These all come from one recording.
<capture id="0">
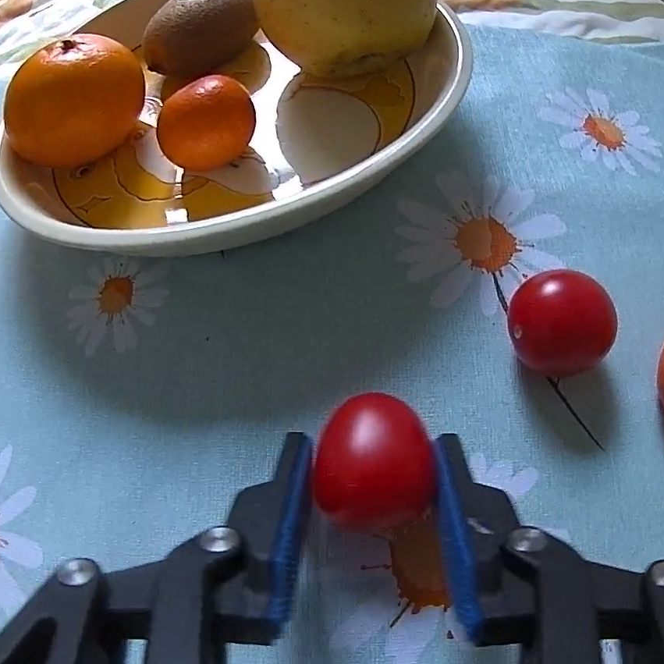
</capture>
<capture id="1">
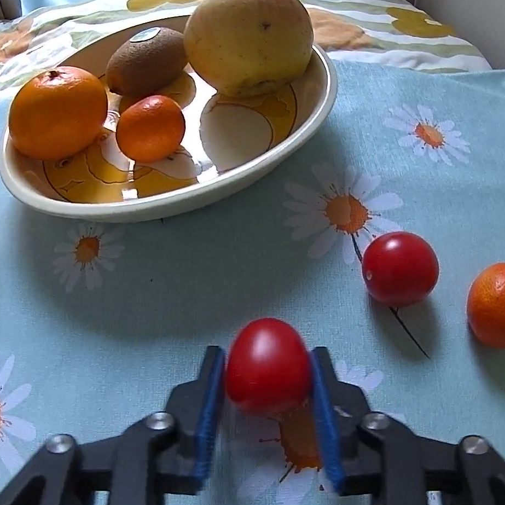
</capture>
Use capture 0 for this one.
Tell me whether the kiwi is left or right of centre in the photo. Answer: left
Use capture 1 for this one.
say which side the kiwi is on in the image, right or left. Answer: left
